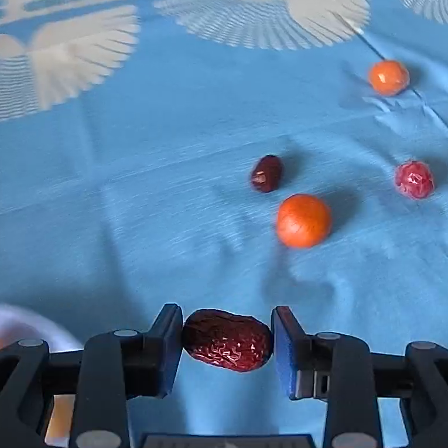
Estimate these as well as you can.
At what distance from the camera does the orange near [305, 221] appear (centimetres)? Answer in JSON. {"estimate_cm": 26.9}
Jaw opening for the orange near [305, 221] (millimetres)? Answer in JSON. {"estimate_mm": 35}
